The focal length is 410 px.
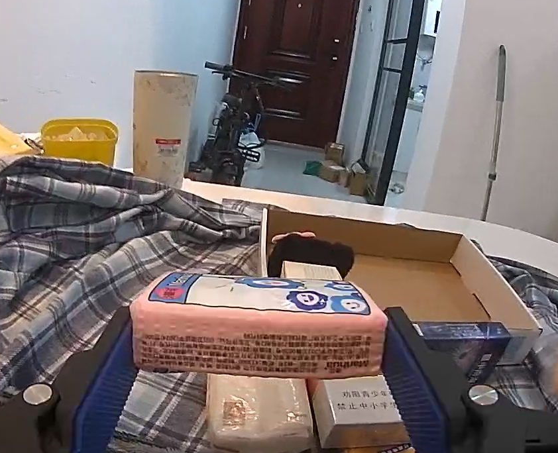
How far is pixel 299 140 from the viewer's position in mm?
4293

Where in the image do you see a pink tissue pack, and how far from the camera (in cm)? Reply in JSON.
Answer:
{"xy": [253, 312], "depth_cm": 10.4}

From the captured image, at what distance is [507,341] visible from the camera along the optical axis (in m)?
0.261

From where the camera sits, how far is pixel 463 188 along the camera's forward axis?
163.1 cm

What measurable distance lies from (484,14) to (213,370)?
5.803ft

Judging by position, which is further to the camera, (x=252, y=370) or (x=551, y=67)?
(x=551, y=67)

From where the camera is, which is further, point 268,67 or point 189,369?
point 268,67

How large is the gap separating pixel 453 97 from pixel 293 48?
2819mm

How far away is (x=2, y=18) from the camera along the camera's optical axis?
60.7 cm

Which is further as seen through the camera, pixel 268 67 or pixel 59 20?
pixel 268 67

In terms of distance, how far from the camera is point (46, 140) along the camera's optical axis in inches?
16.54

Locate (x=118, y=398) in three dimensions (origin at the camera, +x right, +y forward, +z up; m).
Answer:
(-0.037, 0.084, -0.041)

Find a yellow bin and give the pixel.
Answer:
(79,140)

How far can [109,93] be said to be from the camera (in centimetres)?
125.5

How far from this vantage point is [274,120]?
4217 mm

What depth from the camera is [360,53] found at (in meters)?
3.609

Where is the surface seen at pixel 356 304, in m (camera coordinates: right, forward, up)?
(0.022, 0.112, -0.022)

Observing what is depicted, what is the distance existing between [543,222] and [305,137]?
294.3 cm

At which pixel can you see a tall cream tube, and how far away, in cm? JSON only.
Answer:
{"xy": [165, 124], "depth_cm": 47.1}

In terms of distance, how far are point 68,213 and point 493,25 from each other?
1.701 meters
